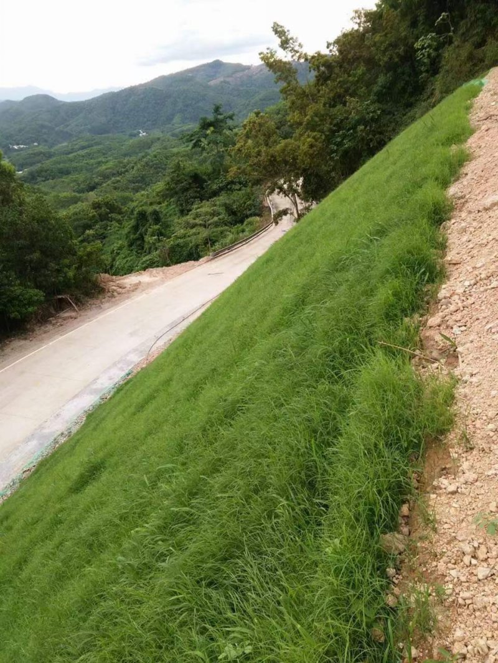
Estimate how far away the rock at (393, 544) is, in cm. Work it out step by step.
Opposite edges: (380, 542), (406, 542)
Actual size ~ 12.8 cm
Size in pixels = 406 - 380 = 26 px
Focal length ~ 400 px
Distance = focal length * actual size / size in pixels = 400 * 12.8 / 26 = 196.9 cm
